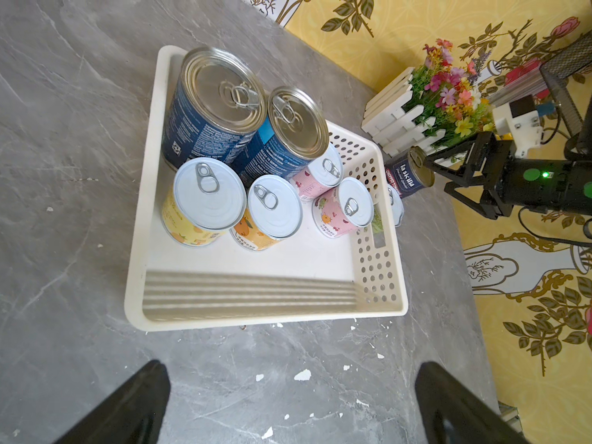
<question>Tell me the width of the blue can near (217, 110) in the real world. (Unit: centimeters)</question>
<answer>8.2 centimeters</answer>
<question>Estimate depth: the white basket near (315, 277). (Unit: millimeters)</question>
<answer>393 millimeters</answer>
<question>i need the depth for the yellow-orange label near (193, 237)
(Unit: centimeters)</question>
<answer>27.2 centimeters</answer>
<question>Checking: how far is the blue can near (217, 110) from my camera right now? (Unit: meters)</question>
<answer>0.240 meters</answer>
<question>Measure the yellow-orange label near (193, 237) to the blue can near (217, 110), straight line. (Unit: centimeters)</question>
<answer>11.9 centimeters</answer>
